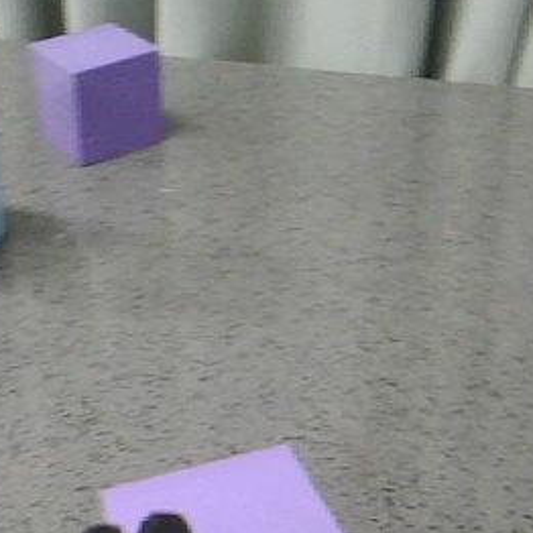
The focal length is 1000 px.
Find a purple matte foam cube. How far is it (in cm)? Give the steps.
Location: (98, 76)
Edges: (92, 28), (107, 157)
Size in pixels = √((107 − 92)² + (157 − 28)²) = 130 px
Actual size ≈ 8.2 cm
Depth = focal length × actual size / size in pixels = 1000 × 8.2 / 130 = 63.1 cm
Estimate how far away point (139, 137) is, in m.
0.62
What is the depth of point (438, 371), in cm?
43.1
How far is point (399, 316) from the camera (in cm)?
46.5
